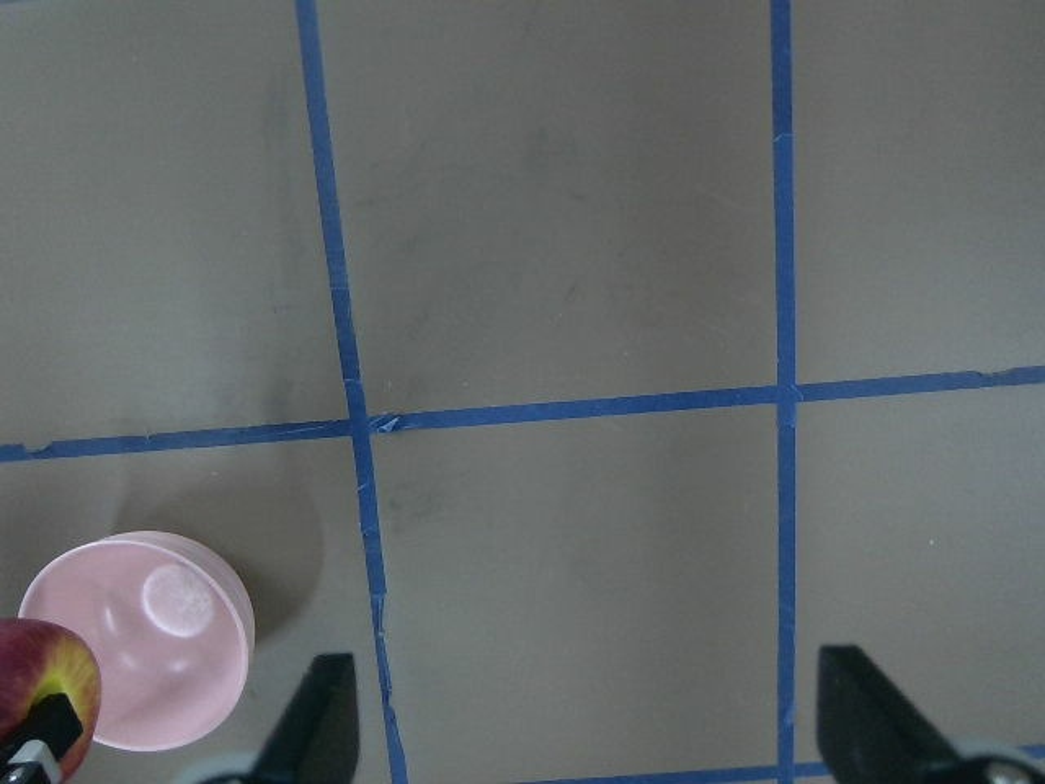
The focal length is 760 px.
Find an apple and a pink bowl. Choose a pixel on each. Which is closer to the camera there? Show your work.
Apple: pixel (44, 660), depth: about 31.3 cm
Pink bowl: pixel (157, 605), depth: about 44.0 cm
Comparison: 31.3 < 44.0
Closer: apple
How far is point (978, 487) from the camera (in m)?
0.42
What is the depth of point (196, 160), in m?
0.39
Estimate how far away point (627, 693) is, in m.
0.45
